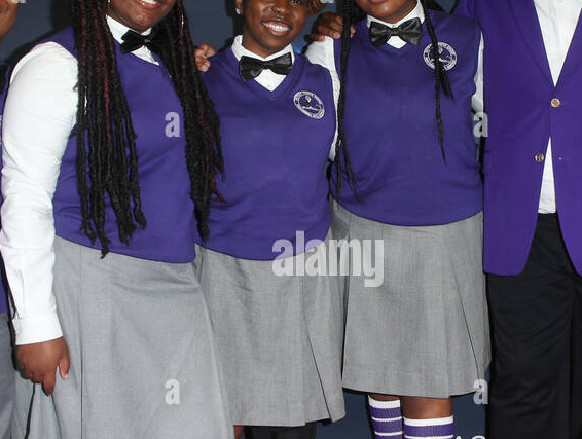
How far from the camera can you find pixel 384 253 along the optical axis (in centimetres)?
238

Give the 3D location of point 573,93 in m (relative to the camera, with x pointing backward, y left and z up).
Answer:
(-2.31, -0.69, 0.31)

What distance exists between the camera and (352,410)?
3.10 metres

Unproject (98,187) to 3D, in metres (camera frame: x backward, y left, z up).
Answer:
(-2.03, 0.41, 0.07)

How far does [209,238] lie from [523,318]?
2.82 feet

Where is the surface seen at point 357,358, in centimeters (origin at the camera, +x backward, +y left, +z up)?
(-244, -18, -37)

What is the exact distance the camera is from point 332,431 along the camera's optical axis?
3123 millimetres

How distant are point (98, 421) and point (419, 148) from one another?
39.7 inches

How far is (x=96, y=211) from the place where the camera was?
6.67 ft

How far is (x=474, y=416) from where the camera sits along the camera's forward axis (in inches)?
122

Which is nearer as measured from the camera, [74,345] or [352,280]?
[74,345]

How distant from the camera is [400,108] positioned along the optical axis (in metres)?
2.33

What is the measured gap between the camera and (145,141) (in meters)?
2.07

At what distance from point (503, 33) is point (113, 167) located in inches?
41.7

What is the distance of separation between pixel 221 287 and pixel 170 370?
32 centimetres

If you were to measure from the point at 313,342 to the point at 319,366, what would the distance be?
7cm

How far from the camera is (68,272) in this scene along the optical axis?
6.74 ft

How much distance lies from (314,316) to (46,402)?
69 cm

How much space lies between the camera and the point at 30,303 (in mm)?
1967

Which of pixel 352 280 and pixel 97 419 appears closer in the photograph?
pixel 97 419

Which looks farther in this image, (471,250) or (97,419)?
(471,250)
